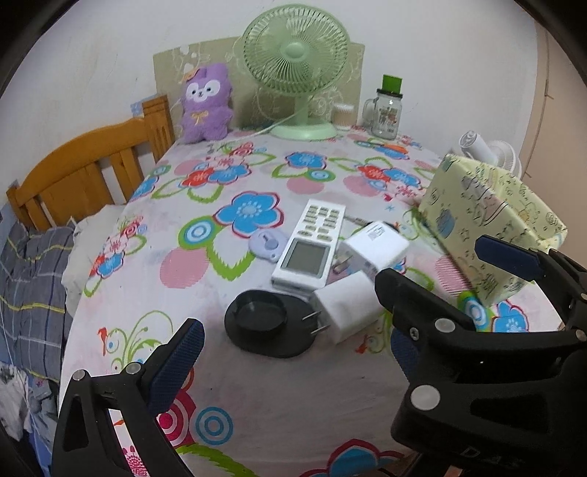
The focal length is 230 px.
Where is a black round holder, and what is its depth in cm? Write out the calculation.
Location: (263, 321)
Endpoints: (264, 355), (276, 293)
Size in the image = sqrt((276 - 264)^2 + (355 - 293)^2) = 63 px
True size: about 4.6 cm
Depth = focal length * true size / size in the image = 230 * 4.6 / 63 = 16.8 cm
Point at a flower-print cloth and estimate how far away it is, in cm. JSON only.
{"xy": [316, 413], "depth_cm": 12.3}
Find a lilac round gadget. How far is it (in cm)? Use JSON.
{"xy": [268, 244], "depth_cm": 21.5}
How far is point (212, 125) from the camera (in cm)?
44.8
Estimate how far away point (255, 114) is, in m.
0.543
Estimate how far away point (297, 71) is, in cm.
32.3
